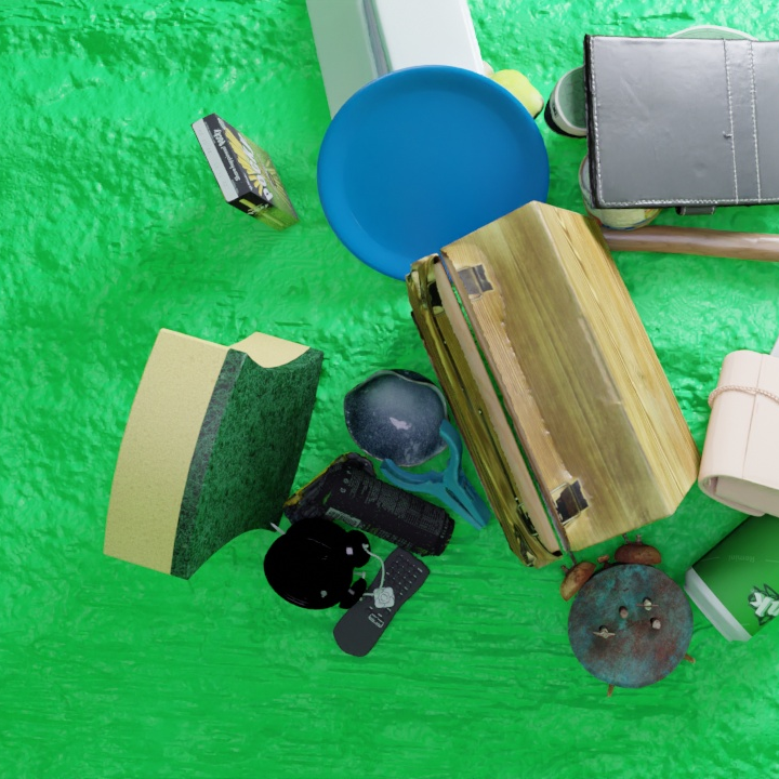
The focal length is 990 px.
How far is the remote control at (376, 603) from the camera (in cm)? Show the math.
Edge pixels: (415, 556), (341, 650)
True size across the line of sight: about 12.3 cm
Size in pixels = sqrt((415 - 341)^2 + (650 - 556)^2) = 120 px
Depth = focal length * true size / size in pixels = 990 * 12.3 / 120 = 101.5 cm
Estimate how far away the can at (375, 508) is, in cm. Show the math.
Edge pixels: (319, 479), (449, 541)
True size across the line of sight: about 14.4 cm
Size in pixels = sqrt((449 - 319)^2 + (541 - 479)^2) = 144 px
Depth = focal length * true size / size in pixels = 990 * 14.4 / 144 = 99.0 cm
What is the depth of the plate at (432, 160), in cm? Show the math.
Edge pixels: (325, 217), (523, 106)
True size across the line of sight: about 22.2 cm
Size in pixels = sqrt((523 - 325)^2 + (217 - 106)^2) = 227 px
Depth = focal length * true size / size in pixels = 990 * 22.2 / 227 = 96.8 cm
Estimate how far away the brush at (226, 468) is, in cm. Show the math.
Edge pixels: (256, 332), (185, 577)
True size across the line of sight: about 23.6 cm
Size in pixels = sqrt((256 - 185)^2 + (577 - 332)^2) = 255 px
Depth = focal length * true size / size in pixels = 990 * 23.6 / 255 = 91.6 cm
